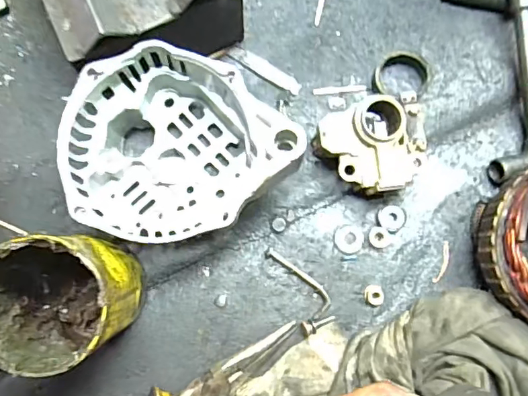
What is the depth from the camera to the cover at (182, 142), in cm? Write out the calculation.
Opposite edges: (56, 142), (306, 142)
Physical size across the view ≈ 17.0 cm
Apparent size = 306 − 56 = 250 px
Focal length ≈ 500 px
Distance from the camera = focal length × physical size ÷ apparent size = 500 × 17.0 ÷ 250 = 34.0 cm
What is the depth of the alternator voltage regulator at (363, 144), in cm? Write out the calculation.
Opposite edges: (314, 144), (426, 144)
Physical size across the view ≈ 7.9 cm
Apparent size = 426 − 314 = 112 px
Distance from the camera = focal length × physical size ÷ apparent size = 500 × 7.9 ÷ 112 = 35.3 cm
